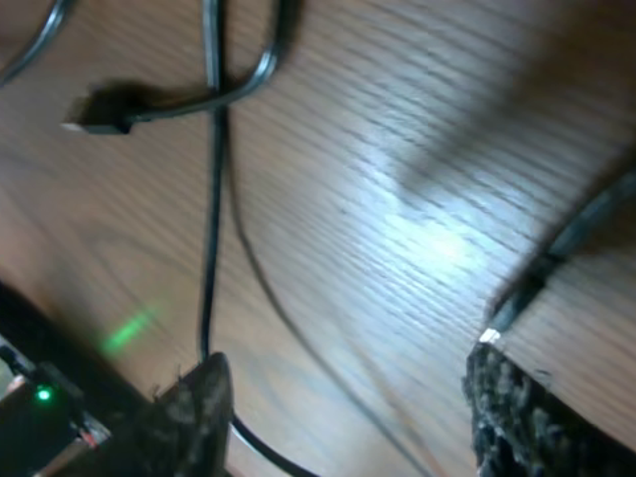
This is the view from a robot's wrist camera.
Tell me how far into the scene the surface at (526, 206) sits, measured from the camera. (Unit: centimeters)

9.6 centimeters

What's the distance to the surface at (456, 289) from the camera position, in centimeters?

11.9 centimeters

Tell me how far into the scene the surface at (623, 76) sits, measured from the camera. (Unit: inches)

2.9 inches

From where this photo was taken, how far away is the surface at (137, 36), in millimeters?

139 millimeters

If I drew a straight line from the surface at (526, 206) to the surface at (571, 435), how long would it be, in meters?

0.054 meters

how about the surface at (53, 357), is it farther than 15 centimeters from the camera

Yep

